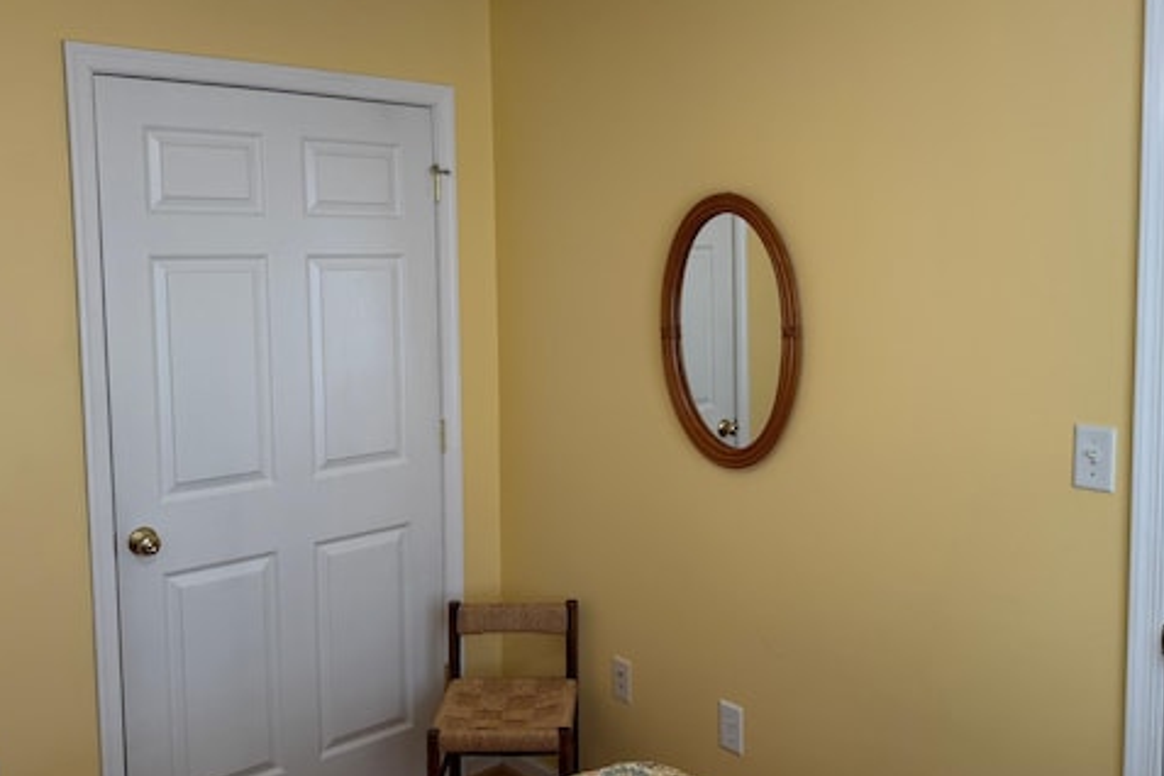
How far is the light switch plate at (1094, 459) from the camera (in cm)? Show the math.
Endpoints: (1096, 425), (1093, 491)
Actual size ≈ 12.3 cm
Size in the image = √((1096 - 1093)² + (491 - 425)²) = 66 px
Focal length ≈ 1020 px
Depth = focal length · actual size / size in the image = 1020 · 12.3 / 66 = 190.1 cm
